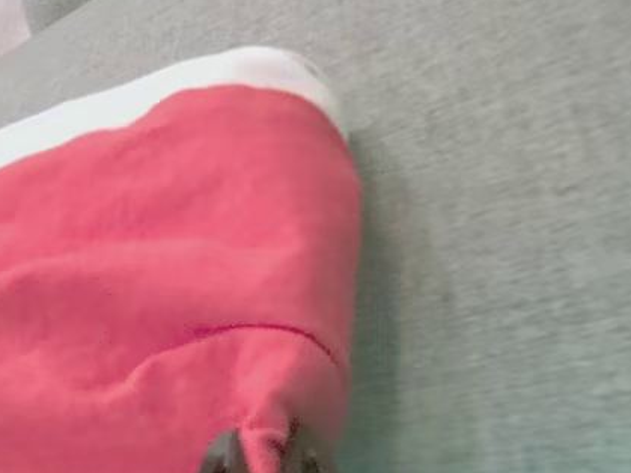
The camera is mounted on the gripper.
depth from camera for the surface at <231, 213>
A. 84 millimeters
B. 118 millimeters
B

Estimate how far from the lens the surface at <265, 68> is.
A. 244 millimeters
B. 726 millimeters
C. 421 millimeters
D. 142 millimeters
D

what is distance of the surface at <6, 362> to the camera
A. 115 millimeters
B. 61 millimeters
A

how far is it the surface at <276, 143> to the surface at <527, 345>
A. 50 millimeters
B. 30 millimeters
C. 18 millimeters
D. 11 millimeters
A

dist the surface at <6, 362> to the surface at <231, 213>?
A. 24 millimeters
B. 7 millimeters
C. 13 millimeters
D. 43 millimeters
D

